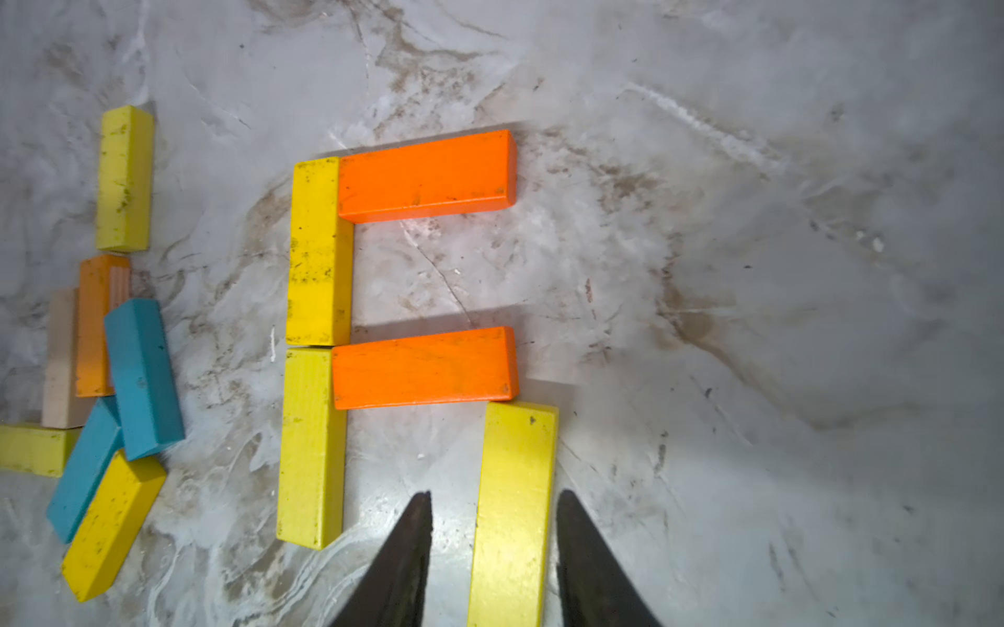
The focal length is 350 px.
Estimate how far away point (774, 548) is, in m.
0.126
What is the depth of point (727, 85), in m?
0.140
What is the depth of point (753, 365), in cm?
13.1
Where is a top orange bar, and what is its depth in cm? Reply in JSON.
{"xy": [444, 177], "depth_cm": 15.9}
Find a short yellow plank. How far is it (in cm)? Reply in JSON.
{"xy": [127, 123], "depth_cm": 23.3}
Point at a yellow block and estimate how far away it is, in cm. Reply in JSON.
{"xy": [521, 425], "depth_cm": 14.1}
